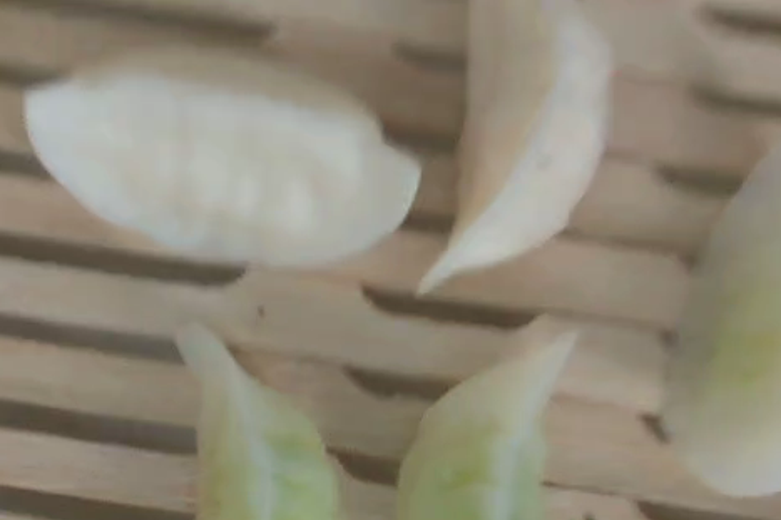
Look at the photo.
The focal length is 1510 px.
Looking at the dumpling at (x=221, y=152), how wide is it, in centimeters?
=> 3.4 centimeters
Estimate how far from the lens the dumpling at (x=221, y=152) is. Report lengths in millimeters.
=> 236 millimeters
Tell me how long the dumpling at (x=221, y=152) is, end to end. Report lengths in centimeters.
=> 6.2 centimeters
